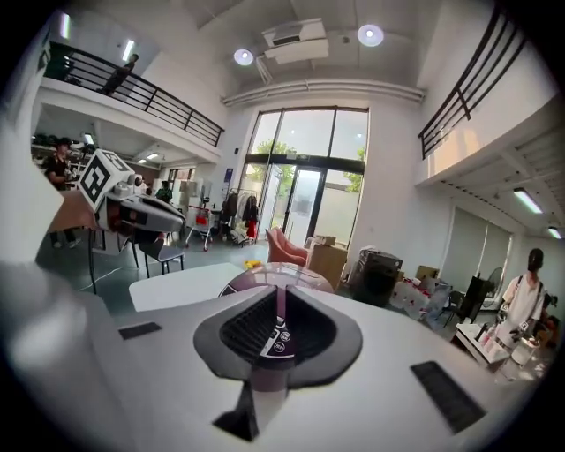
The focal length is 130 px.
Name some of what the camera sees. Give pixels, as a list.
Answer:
- cooker [273,277]

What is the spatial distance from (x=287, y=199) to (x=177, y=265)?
3.04 meters

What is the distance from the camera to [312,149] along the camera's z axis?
3.41 meters

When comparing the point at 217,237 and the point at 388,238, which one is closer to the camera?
the point at 388,238

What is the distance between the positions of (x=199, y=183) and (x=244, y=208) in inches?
91.34

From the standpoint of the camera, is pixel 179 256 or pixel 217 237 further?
pixel 217 237

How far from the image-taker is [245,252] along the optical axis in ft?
10.53

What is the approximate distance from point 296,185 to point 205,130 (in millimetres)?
3659

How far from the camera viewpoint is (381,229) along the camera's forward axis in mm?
2529

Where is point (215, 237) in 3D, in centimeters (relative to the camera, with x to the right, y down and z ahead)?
(-199.1, 46.5, 371.2)

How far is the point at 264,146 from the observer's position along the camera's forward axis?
3.96 metres

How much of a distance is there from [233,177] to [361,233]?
12.733ft

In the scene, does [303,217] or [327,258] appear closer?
[327,258]

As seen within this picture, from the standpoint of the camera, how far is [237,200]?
3.88 m

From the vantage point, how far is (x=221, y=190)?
4122 mm

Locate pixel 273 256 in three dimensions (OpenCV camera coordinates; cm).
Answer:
(-14.1, 50.6, 188.6)

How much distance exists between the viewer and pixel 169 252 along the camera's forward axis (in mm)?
1316

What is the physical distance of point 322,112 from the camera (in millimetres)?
3297
